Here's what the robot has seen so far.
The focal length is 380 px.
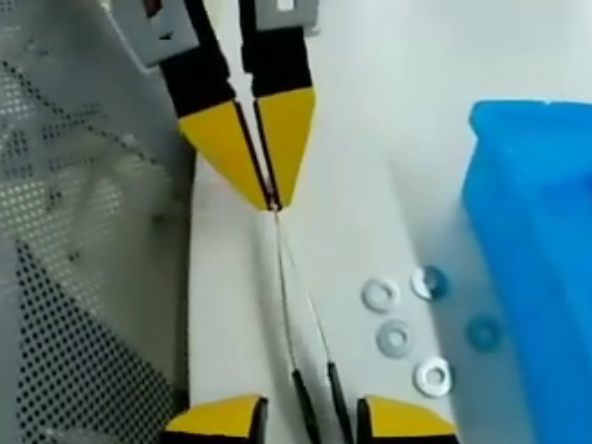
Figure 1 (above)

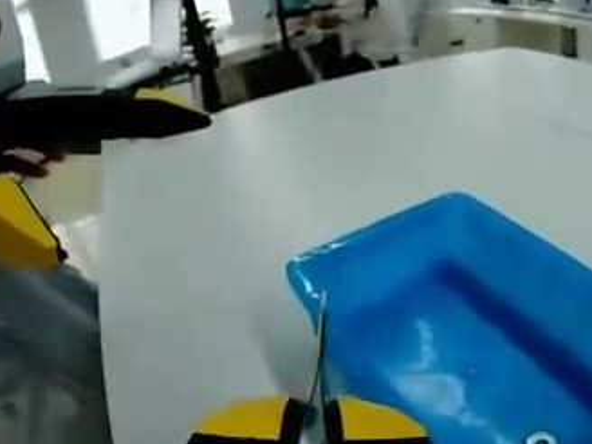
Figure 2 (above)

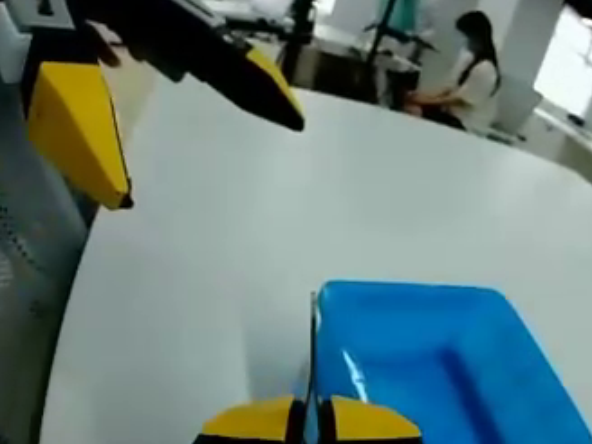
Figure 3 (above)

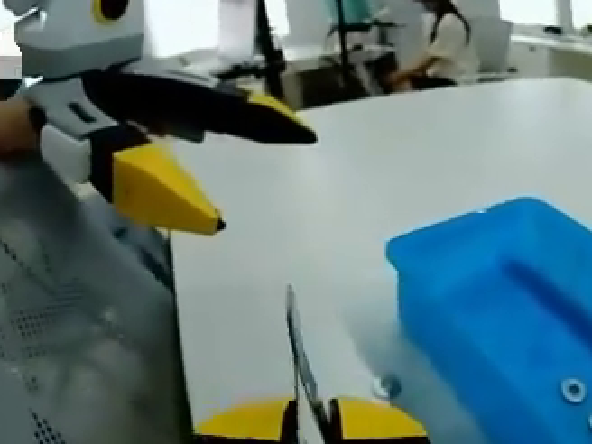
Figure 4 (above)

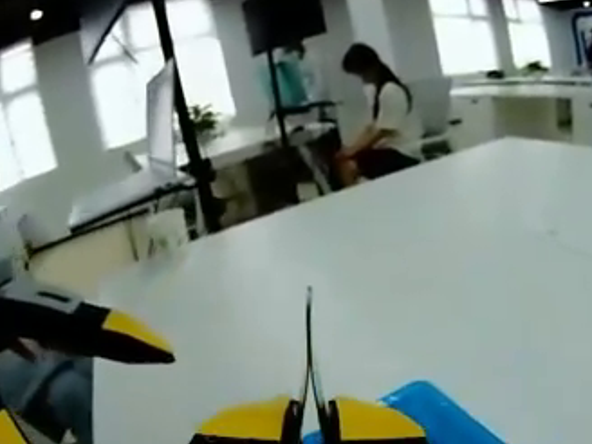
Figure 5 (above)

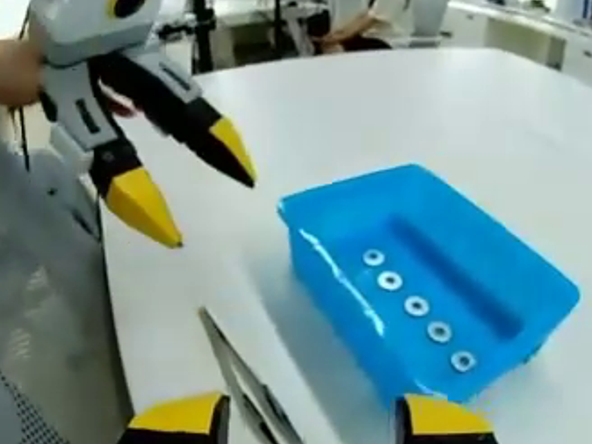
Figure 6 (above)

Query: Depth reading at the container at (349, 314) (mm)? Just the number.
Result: 203
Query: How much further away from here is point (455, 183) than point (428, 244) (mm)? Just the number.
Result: 87
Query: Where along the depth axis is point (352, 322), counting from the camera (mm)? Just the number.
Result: 202
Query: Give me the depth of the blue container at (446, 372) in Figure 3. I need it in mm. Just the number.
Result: 208
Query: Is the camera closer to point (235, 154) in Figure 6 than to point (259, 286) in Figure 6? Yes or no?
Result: yes
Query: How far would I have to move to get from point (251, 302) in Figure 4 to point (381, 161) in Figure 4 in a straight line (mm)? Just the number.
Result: 271
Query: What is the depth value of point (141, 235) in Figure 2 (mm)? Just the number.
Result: 356
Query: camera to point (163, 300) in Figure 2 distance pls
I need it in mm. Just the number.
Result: 268
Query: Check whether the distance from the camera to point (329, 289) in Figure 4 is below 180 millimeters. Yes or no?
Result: no
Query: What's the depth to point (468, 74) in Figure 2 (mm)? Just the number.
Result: 688
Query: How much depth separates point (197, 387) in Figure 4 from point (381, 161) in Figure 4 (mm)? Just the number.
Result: 257
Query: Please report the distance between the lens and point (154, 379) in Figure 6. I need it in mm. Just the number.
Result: 202
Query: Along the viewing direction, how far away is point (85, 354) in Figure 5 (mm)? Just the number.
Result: 202
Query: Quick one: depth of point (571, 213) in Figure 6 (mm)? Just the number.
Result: 319
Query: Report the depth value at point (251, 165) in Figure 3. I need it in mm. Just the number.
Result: 380
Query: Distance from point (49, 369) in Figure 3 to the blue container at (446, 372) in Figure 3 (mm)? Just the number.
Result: 229
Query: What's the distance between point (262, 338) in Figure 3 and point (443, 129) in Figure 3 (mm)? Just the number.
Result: 712
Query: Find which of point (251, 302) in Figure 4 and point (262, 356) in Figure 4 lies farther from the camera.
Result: point (251, 302) in Figure 4
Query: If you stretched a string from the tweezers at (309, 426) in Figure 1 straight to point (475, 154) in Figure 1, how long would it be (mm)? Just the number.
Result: 132
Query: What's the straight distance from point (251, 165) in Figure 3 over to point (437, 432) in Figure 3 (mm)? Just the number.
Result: 294
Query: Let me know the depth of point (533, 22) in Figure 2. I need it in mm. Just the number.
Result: 2331
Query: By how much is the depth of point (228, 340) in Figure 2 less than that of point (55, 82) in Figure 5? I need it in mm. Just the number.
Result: 3102
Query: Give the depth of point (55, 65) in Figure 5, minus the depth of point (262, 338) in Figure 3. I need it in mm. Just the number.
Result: 3077
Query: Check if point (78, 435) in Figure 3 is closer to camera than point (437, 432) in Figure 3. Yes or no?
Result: yes
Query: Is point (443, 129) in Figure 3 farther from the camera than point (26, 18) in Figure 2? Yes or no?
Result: no
